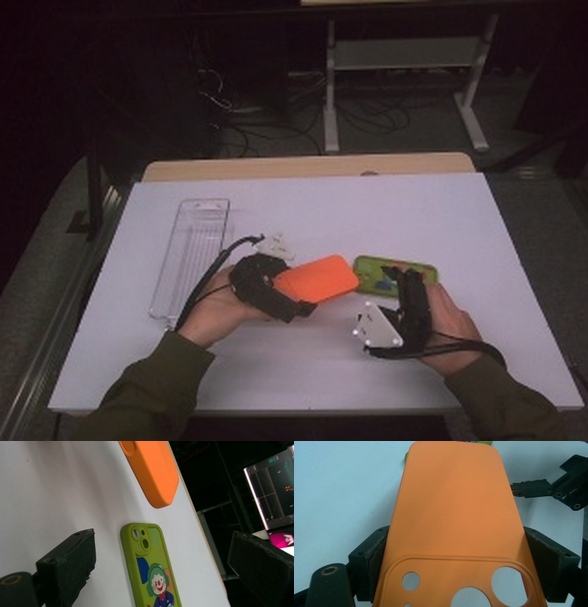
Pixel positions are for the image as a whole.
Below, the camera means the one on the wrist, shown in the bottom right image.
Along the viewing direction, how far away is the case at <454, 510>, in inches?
3.3 inches
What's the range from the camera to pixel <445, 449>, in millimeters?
108 millimeters
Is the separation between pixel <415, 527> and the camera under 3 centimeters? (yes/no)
no
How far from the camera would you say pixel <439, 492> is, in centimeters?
8.9 centimeters
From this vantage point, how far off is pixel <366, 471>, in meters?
0.204 meters
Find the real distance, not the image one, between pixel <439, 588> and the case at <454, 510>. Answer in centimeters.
4.1 centimeters
